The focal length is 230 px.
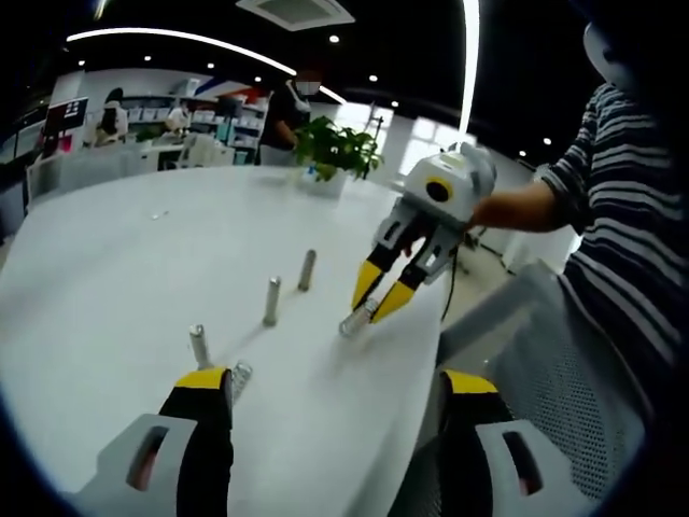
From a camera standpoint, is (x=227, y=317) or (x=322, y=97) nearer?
(x=227, y=317)

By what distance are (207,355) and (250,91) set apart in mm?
5630

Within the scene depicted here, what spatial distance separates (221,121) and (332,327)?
4.524 metres

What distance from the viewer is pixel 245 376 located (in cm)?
16.9

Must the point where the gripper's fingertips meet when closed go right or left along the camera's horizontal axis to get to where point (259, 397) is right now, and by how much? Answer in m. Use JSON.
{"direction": "left", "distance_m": 0.072}

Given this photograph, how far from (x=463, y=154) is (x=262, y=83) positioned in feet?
18.564

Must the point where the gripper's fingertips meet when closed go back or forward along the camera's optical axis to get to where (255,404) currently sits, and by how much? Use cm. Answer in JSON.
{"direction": "forward", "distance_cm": 3.7}

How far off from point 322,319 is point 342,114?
5.570 meters

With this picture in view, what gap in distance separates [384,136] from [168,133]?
4188 mm

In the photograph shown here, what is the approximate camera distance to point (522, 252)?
332.1 cm

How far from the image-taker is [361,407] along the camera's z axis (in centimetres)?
17.7

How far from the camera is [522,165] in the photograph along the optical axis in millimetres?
3440

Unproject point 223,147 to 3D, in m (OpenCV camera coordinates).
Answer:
(-1.550, -1.565, 2.393)

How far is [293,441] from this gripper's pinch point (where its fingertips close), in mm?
87

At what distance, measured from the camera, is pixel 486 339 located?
25.2 cm

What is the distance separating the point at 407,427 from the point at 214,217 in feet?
1.697

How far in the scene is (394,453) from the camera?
0.139 meters

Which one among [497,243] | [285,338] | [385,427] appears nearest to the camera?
[385,427]

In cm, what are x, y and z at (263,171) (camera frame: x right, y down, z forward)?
(-43.1, -51.9, 111.9)

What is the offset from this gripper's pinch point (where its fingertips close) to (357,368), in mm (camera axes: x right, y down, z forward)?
(13, 46, 102)

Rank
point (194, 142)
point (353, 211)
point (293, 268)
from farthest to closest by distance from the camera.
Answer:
1. point (194, 142)
2. point (353, 211)
3. point (293, 268)

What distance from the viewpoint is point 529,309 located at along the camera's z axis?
0.210m

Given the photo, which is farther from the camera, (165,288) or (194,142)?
(194,142)

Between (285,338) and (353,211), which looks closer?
(285,338)

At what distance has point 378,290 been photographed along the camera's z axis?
0.364m

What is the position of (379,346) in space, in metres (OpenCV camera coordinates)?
(0.044, 0.093, 0.254)

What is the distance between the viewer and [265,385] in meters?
0.172
